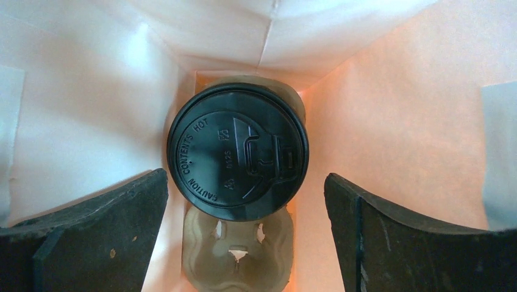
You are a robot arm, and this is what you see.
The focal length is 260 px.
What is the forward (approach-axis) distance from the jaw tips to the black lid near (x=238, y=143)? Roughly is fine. Roughly 0.02 meters.
